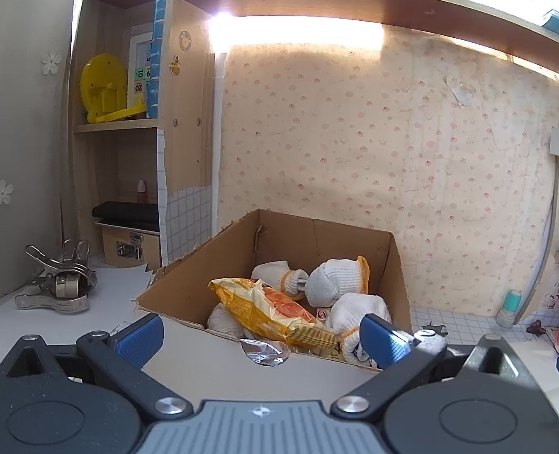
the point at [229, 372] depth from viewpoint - 20.3 cm
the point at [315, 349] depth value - 27.1 cm
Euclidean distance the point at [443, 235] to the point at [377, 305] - 21.1 cm
